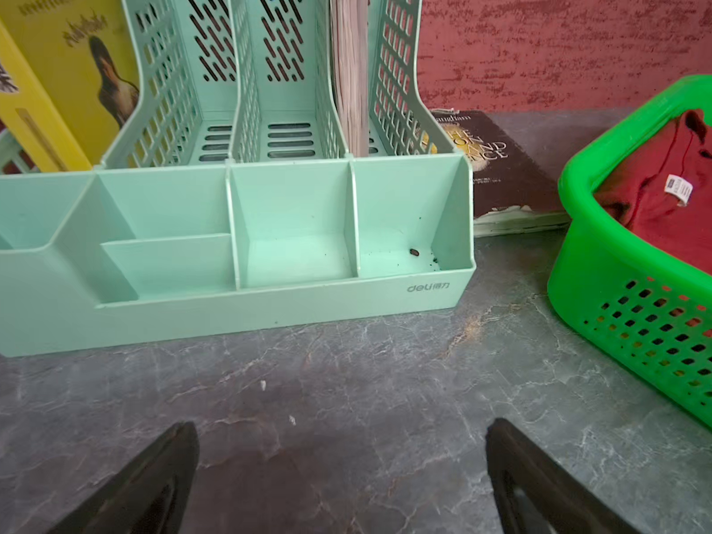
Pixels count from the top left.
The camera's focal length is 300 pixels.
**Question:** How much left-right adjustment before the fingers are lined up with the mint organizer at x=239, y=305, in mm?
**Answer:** left: 67

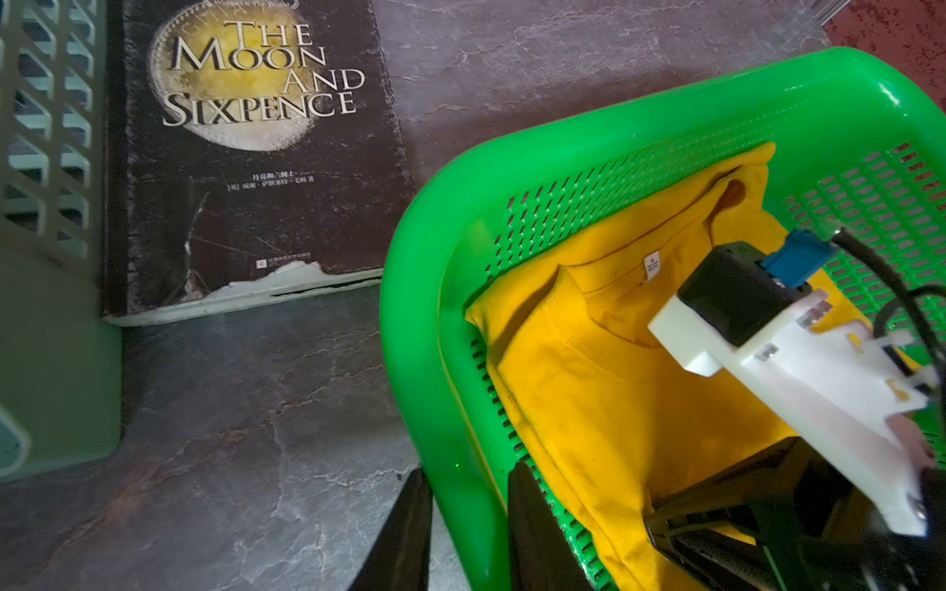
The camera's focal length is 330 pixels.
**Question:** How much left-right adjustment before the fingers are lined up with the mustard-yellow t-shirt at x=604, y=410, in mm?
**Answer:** right: 75

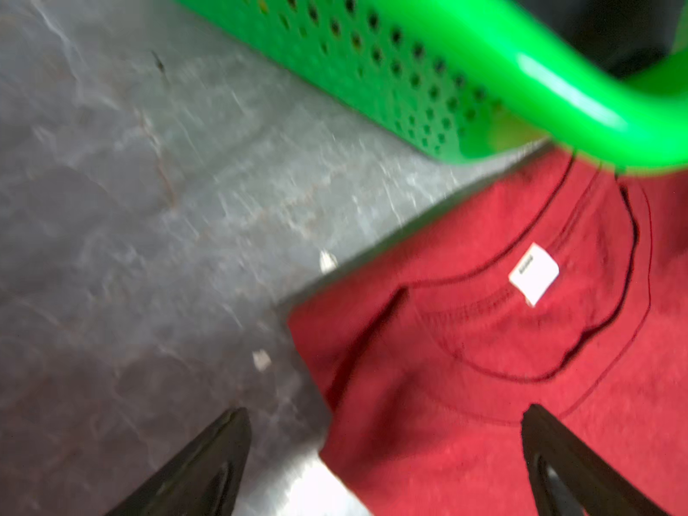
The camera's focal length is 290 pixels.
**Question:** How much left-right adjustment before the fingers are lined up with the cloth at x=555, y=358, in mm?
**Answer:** right: 90

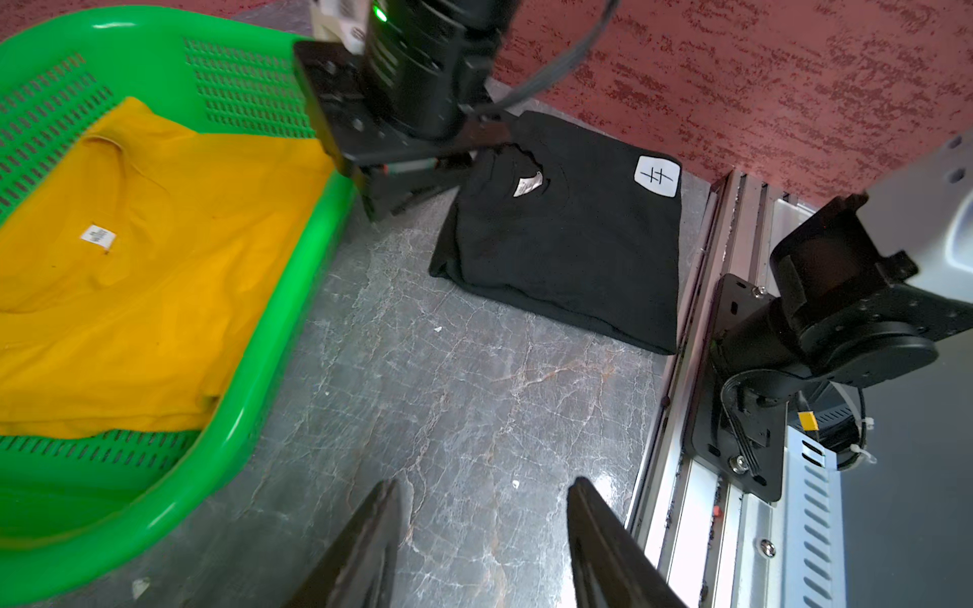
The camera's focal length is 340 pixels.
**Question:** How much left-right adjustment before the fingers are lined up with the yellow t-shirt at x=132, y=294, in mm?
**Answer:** left: 256

